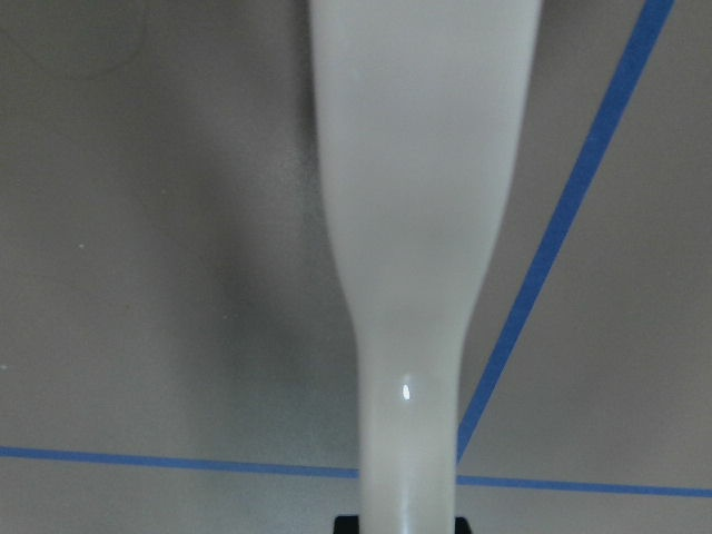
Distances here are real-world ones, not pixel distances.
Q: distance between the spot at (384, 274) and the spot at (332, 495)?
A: 23.9 centimeters
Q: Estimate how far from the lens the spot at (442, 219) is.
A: 15.8 centimeters
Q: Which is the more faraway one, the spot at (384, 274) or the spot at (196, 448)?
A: the spot at (196, 448)
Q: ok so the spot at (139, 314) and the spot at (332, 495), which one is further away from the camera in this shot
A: the spot at (332, 495)
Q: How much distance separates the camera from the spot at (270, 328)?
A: 25.6 centimeters
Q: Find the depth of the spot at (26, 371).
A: 26.8 centimeters
